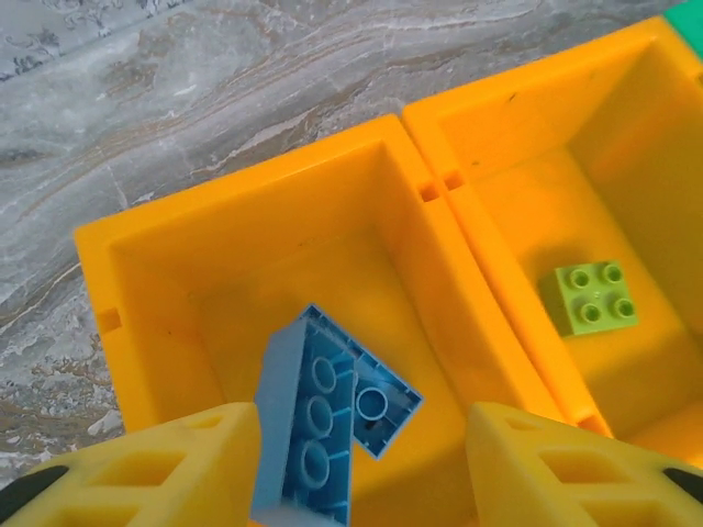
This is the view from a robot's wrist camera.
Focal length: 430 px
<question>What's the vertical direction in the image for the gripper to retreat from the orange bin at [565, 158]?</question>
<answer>down</answer>
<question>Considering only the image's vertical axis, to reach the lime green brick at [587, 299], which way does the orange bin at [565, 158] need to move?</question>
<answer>down</answer>
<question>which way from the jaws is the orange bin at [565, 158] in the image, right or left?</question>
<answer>right</answer>
